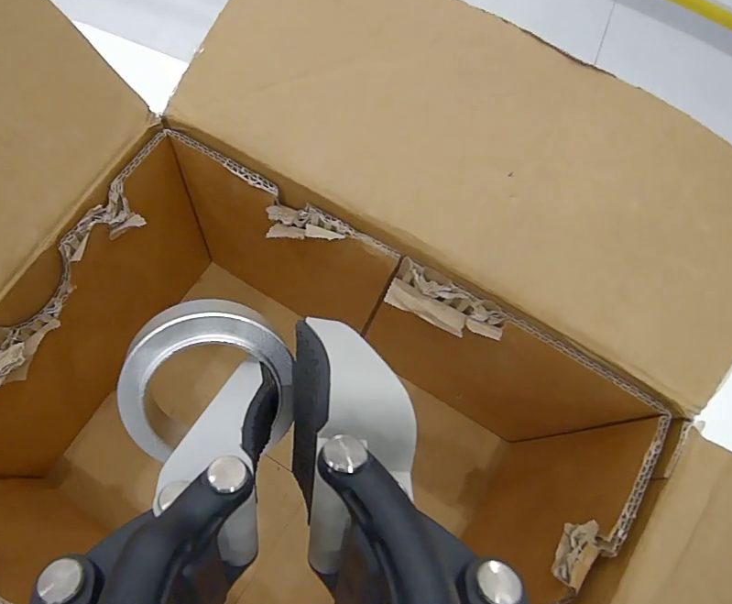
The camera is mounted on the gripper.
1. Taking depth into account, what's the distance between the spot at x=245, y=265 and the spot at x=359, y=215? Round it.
Around 6 inches, point to point.
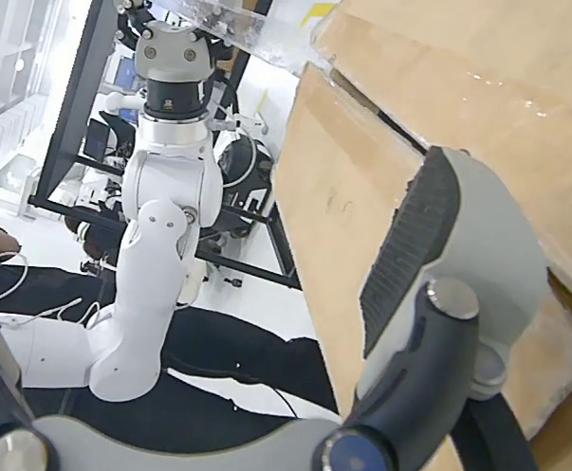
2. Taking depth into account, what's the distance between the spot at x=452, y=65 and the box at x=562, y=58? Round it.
Around 2 inches, point to point.
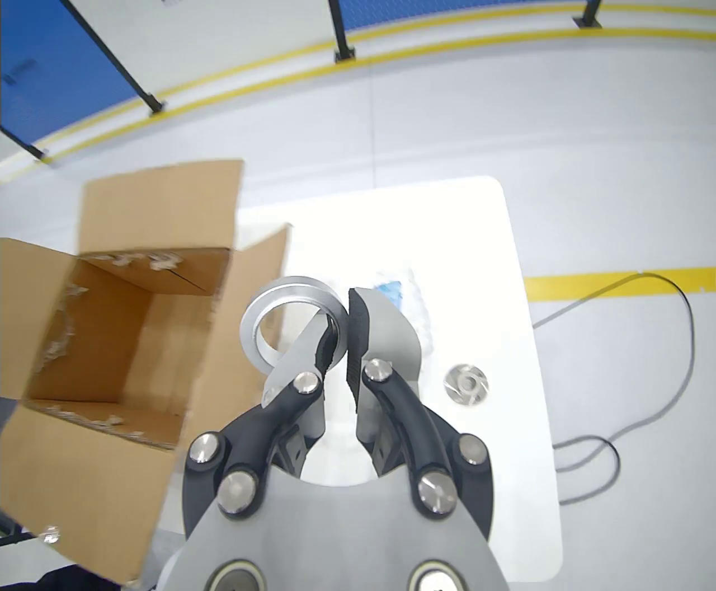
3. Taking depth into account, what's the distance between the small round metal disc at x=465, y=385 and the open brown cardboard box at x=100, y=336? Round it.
Around 23 inches, point to point.
